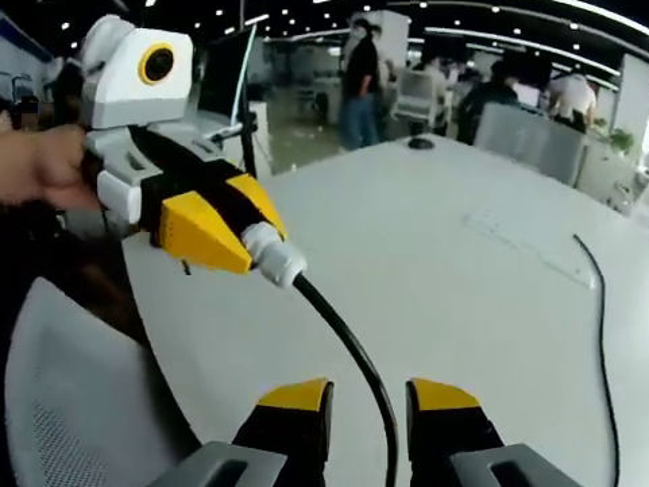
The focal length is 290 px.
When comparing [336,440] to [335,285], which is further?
[335,285]

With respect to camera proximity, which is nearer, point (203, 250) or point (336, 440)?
point (203, 250)

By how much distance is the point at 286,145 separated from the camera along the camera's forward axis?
337.8cm

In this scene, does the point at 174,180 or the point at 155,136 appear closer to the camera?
the point at 174,180

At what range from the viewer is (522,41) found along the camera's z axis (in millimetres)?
2900

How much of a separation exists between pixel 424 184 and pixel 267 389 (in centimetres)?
60.0

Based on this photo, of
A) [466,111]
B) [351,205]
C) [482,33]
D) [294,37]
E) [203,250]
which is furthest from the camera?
[294,37]

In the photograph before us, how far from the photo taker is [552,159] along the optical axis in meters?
0.79

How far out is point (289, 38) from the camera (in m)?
4.24

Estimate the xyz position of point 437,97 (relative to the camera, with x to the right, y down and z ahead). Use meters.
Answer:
(1.155, -1.552, 2.558)

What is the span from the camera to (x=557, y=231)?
0.50 m

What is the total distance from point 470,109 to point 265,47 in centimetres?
385.6

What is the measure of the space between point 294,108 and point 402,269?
4.80 metres

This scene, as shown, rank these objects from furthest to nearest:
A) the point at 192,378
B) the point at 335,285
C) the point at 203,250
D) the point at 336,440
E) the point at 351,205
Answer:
the point at 351,205
the point at 335,285
the point at 192,378
the point at 336,440
the point at 203,250

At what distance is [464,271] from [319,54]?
16.862 feet

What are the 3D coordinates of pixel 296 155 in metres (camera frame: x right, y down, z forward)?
(-0.328, -0.970, 3.065)

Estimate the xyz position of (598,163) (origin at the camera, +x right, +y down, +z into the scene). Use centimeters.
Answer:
(284.1, -86.5, 186.7)

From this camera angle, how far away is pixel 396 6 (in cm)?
392.7

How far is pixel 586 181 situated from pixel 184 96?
11.402ft

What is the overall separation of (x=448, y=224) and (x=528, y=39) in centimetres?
499.2

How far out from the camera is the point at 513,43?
304.6cm

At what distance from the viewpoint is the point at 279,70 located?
443.7 cm

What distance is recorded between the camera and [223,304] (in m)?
0.37
